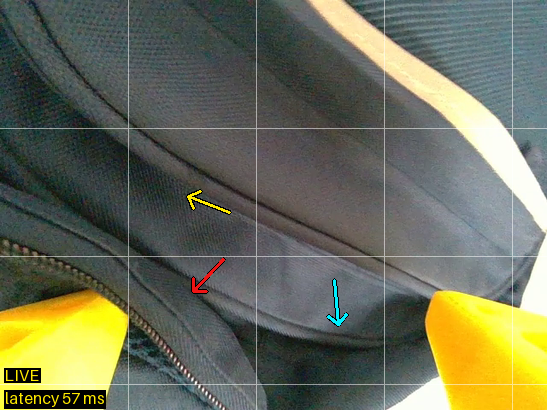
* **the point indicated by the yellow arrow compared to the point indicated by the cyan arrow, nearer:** the point indicated by the yellow arrow
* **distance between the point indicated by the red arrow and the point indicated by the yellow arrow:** 1.1in
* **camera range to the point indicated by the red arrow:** 3.9in
